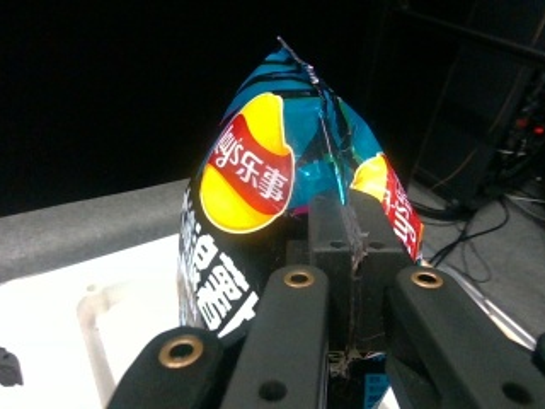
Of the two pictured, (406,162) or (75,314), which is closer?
(75,314)

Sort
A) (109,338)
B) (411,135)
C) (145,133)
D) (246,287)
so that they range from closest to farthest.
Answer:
(246,287), (109,338), (145,133), (411,135)

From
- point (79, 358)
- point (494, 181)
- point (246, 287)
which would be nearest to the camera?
point (246, 287)

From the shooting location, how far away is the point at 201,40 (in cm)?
115.8

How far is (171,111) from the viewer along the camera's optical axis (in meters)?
1.245

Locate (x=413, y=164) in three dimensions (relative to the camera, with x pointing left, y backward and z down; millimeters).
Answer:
(-562, -1435, -160)

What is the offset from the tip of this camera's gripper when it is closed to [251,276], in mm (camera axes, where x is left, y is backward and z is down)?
(25, -6, 16)

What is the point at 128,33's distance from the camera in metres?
1.065

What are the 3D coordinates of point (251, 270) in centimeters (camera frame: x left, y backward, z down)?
(0.6, -11.8, 2.1)

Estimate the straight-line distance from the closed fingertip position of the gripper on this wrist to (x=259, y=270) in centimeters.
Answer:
2.7

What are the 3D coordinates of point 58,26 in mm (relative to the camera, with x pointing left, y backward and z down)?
(542, -988, -454)

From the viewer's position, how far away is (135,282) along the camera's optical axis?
0.405m

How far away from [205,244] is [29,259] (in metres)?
1.168

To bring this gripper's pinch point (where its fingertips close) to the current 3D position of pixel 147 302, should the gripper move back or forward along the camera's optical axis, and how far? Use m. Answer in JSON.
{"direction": "forward", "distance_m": 0.302}

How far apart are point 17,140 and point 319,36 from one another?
0.993 metres

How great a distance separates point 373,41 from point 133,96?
0.816 metres

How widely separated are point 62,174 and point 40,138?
13.3 centimetres

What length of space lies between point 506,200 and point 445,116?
691 mm

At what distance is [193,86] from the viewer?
122.6 centimetres

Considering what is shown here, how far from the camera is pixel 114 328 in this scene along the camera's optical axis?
1.275 feet

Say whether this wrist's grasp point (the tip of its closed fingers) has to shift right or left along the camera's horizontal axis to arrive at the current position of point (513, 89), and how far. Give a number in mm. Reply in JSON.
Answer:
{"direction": "right", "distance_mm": 764}

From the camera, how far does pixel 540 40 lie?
41.01 inches

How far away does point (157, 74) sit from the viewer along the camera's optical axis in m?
1.158

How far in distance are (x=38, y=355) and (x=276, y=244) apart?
1.184 ft

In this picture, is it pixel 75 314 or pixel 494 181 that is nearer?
pixel 75 314

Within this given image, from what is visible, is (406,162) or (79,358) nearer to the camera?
(79,358)

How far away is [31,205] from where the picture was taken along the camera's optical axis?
47.88 inches
